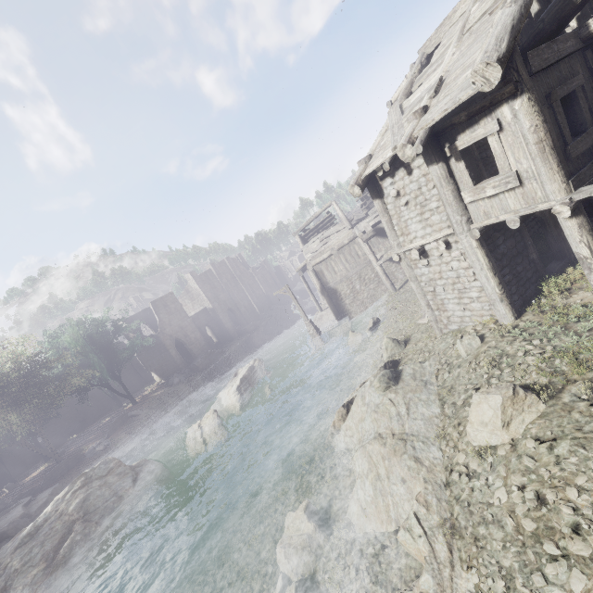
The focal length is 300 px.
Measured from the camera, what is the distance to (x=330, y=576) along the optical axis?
6543 millimetres

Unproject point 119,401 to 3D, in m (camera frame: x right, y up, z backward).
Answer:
(-22.98, -13.69, -38.59)

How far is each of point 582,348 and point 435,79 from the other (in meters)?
7.62

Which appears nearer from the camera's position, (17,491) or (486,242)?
(486,242)

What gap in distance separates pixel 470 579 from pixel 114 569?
49.8ft

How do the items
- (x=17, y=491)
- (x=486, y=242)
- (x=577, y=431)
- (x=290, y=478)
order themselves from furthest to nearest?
(x=17, y=491), (x=290, y=478), (x=486, y=242), (x=577, y=431)

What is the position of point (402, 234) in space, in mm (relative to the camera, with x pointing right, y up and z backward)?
(3687, 2141, -10305)

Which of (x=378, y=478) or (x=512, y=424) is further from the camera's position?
(x=378, y=478)

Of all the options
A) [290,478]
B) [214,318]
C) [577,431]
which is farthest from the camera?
[214,318]

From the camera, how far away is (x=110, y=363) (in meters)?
33.3

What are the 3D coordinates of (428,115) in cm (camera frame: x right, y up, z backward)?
(325, 445, -729)

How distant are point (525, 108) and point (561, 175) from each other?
1.55m

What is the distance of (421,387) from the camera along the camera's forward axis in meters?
9.08

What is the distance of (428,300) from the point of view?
10828mm

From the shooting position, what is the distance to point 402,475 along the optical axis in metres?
6.74

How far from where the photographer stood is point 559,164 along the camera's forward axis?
608cm

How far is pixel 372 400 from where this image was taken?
32.6 ft

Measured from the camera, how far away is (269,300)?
198ft

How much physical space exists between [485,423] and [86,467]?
3013 centimetres

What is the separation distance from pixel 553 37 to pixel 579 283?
6116 mm

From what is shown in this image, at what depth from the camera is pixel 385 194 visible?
10062 mm

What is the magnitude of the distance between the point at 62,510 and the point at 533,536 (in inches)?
730

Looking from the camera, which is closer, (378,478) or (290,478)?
(378,478)
